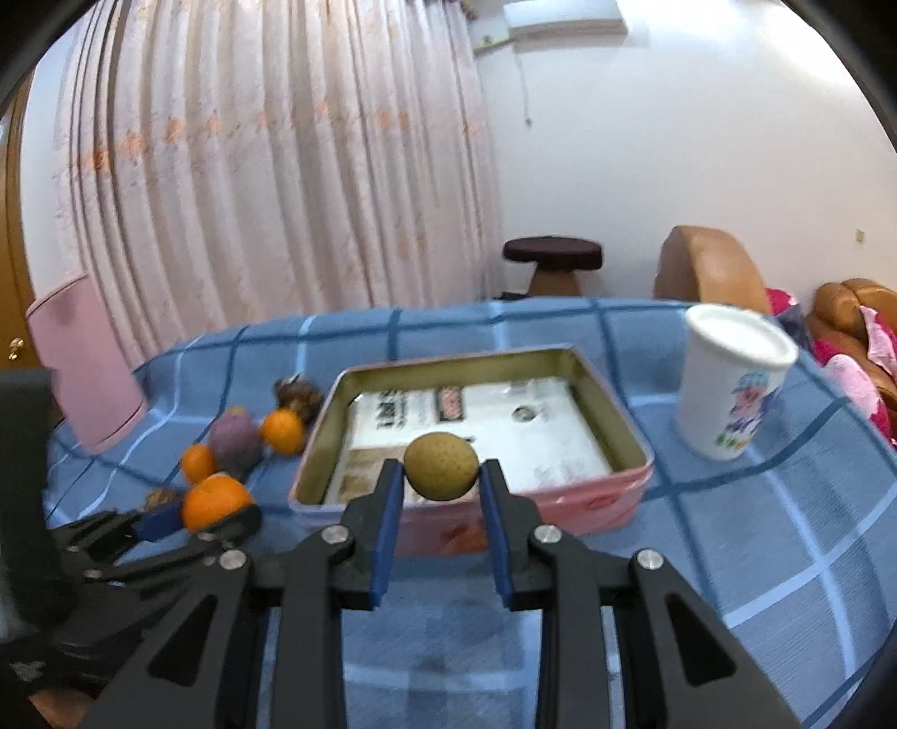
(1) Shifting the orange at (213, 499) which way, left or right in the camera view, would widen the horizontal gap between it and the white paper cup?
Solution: Left
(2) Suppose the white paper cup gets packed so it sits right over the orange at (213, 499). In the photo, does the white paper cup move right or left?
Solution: Left
